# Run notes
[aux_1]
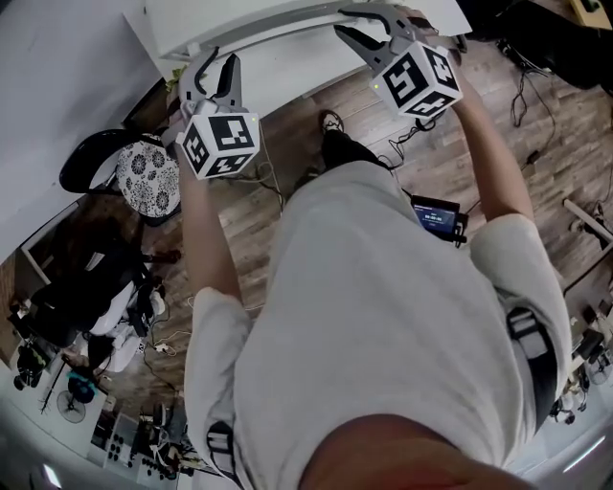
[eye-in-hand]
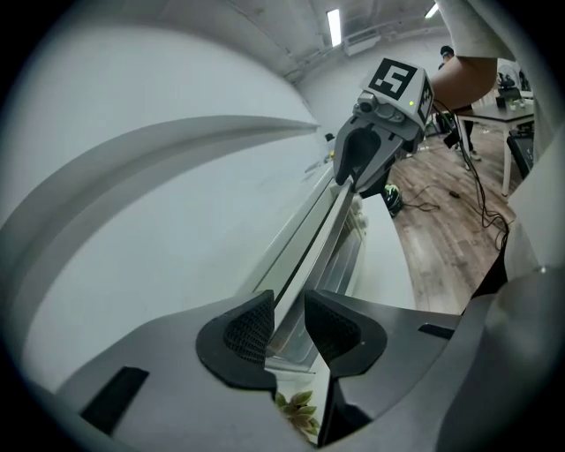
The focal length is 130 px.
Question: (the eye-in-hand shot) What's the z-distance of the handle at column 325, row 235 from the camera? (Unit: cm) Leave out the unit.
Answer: 13.7

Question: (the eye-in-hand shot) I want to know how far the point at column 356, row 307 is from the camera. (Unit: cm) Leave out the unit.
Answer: 6.3

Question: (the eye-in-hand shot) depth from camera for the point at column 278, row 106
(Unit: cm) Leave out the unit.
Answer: 116.3

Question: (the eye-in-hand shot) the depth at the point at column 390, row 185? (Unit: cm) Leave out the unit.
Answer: 141.3

